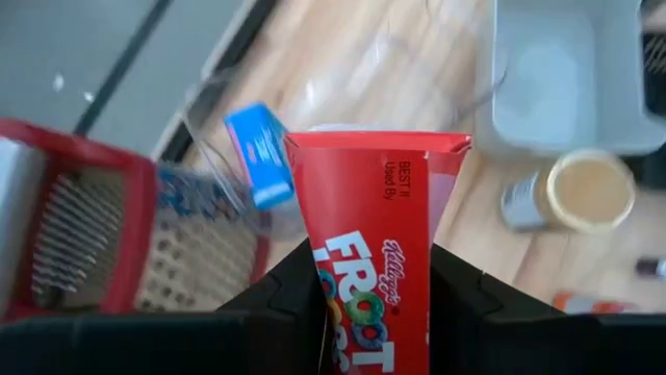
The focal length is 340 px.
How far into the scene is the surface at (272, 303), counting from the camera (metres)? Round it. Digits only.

0.06

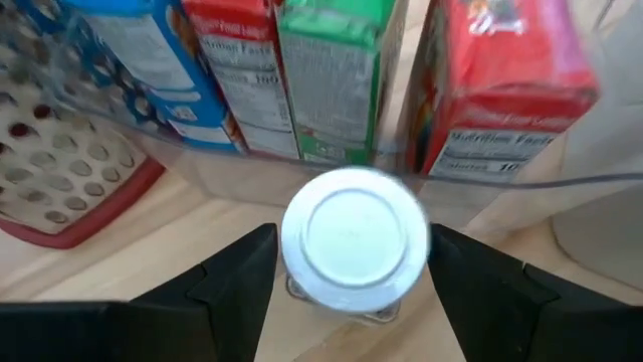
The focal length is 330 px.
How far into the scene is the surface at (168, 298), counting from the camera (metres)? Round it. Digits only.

0.06

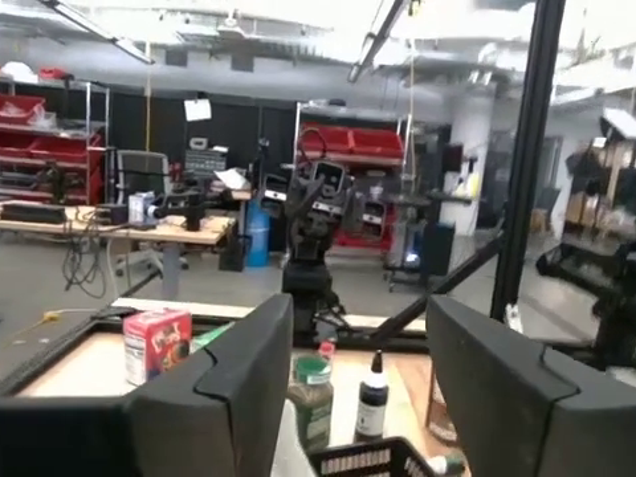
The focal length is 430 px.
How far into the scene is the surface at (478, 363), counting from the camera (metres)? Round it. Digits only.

0.08

